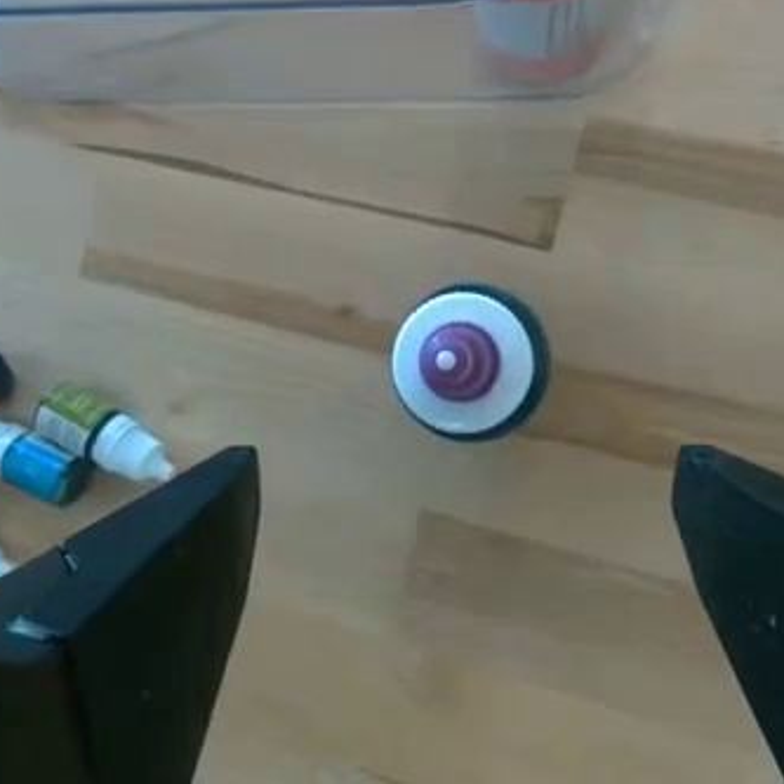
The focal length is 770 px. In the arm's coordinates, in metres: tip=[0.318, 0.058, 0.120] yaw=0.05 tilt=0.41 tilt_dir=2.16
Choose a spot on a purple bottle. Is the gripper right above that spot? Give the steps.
Purple bottle: at (467, 361)
Where the gripper would land: (542, 416)
Gap right in the image ≈ -0.007 m
Gap up in the image ≈ 0.017 m
Image right, in the arm's axes = (cos(yaw), sin(yaw)) = (cos(0.05), sin(0.05)) = (0.999, 0.050)
Image up, in the arm's axes = (-sin(yaw), cos(yaw)) = (-0.050, 0.999)
Move = gap right × image right + gap up × image up = -0.007 × (0.999, 0.050) + 0.017 × (-0.050, 0.999) = (-0.008, 0.017) m
Target = tip + move = (0.318, 0.058) + (-0.008, 0.017) = (0.310, 0.075) m
Length of the move = √((-0.008)² + 0.017²) = 0.019 m
Lined up (within 0.02 m)? 0.019 < 0.02, so yes
